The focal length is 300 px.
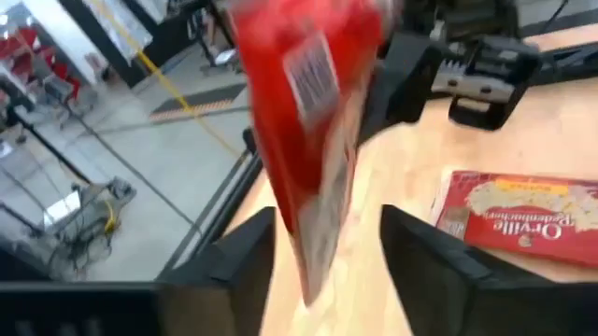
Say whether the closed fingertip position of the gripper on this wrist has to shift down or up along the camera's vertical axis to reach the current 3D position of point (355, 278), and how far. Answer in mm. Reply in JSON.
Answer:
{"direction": "down", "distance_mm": 98}

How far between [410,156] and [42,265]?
7.970 feet

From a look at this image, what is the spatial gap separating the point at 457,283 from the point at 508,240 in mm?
281

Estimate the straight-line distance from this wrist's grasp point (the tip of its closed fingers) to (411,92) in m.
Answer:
0.118

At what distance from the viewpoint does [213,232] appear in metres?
0.445

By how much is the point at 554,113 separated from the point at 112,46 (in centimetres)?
589.2

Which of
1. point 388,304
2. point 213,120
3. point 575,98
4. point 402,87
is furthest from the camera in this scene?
point 213,120

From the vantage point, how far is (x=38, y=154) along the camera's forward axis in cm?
295.4

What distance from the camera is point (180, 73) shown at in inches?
197.18

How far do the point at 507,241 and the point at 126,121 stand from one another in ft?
15.149

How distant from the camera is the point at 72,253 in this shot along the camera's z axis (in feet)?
6.757

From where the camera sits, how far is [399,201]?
386mm

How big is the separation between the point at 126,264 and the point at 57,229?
836 mm

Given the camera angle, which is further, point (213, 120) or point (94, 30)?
point (94, 30)

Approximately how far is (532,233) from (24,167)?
3.875 meters

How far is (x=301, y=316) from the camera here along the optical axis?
318 millimetres

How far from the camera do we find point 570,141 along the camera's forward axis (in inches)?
14.10

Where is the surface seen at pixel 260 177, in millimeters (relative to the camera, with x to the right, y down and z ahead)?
(-72, 12, 533)

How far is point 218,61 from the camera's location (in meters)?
4.144

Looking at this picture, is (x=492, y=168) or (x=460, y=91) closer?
(x=460, y=91)

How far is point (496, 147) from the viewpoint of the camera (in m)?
0.393

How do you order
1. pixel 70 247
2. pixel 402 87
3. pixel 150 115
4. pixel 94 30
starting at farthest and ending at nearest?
pixel 94 30 > pixel 150 115 > pixel 70 247 > pixel 402 87

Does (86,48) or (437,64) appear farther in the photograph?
(86,48)

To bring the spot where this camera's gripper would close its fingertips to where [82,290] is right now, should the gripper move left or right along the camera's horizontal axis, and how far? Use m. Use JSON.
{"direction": "left", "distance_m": 0.035}

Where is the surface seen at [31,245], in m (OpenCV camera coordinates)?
(-1.897, 0.520, 2.104)

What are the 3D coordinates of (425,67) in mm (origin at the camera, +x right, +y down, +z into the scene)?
(73, -61, 177)

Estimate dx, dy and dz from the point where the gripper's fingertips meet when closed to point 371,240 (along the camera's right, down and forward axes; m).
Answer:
(0.073, 0.063, 0.248)
